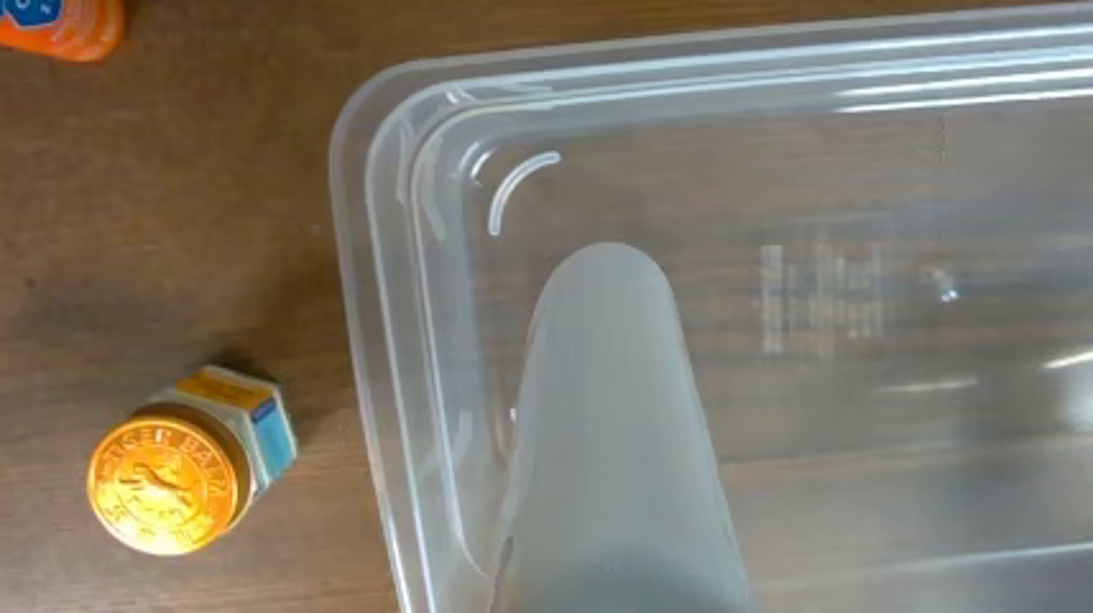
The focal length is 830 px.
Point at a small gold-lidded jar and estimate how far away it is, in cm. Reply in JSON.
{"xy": [197, 453], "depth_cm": 21.2}
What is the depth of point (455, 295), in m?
0.257
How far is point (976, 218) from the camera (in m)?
0.261
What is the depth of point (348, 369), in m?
0.261
